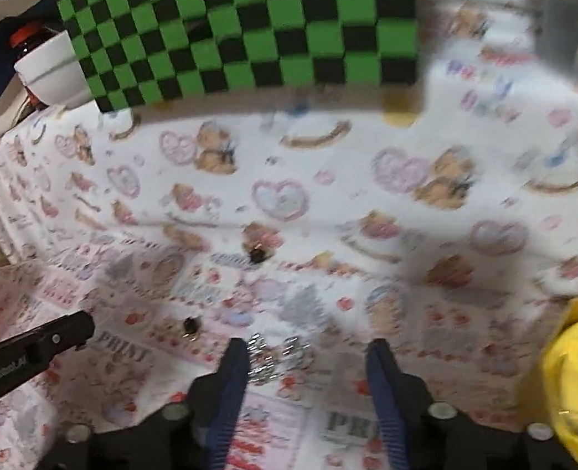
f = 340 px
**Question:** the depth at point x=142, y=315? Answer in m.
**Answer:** Approximately 0.232 m.

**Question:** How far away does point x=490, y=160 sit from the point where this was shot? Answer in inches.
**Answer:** Looks like 5.5 in.

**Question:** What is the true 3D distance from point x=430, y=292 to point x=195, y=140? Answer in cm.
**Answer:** Around 17.5 cm.

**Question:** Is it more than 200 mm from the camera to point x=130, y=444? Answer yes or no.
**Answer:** no

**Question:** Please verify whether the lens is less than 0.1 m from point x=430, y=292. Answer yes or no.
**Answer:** no

